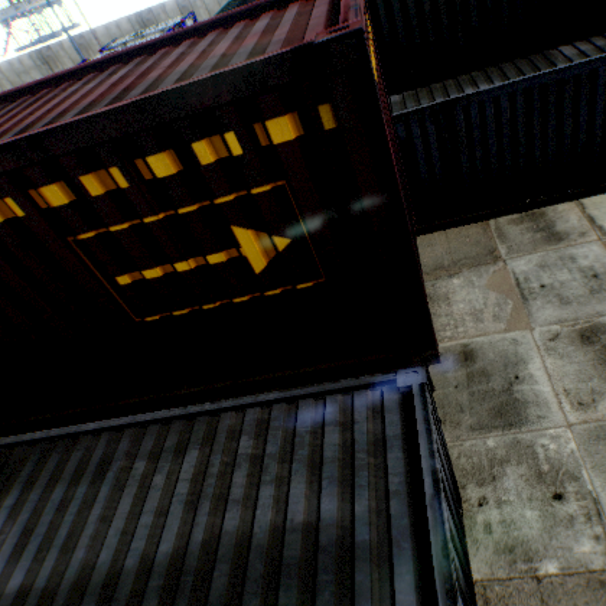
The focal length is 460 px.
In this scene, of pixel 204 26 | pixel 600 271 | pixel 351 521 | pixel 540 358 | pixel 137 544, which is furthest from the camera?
pixel 600 271

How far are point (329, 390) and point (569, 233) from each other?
742 centimetres

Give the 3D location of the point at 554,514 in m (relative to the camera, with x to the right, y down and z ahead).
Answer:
(3.27, 2.74, 5.76)

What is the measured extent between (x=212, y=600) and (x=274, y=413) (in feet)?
5.51

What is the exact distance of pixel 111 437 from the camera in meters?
5.44

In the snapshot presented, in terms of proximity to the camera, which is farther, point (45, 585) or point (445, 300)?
point (445, 300)

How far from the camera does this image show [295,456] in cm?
438

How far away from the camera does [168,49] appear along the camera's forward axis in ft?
16.1

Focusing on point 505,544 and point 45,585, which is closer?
point 45,585

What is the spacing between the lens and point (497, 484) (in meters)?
6.29

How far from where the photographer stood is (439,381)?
7819 mm

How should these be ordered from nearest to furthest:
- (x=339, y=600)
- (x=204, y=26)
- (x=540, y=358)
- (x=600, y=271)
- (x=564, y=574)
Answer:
(x=339, y=600) < (x=204, y=26) < (x=564, y=574) < (x=540, y=358) < (x=600, y=271)

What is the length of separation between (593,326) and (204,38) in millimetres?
7260

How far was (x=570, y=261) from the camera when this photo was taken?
8678 millimetres

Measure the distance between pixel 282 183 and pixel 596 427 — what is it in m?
5.91

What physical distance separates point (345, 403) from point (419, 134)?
22.3ft

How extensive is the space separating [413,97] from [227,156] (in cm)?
796

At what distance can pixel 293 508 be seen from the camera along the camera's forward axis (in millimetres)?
4019

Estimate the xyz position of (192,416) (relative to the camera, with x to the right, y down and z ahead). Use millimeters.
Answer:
(-1177, 1233, 5188)

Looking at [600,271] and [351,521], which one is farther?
[600,271]

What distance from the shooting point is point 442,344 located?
27.5 ft

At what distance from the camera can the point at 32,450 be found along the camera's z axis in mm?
5766

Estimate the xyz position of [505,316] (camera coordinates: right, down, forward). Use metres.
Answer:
(3.80, 0.26, 8.30)
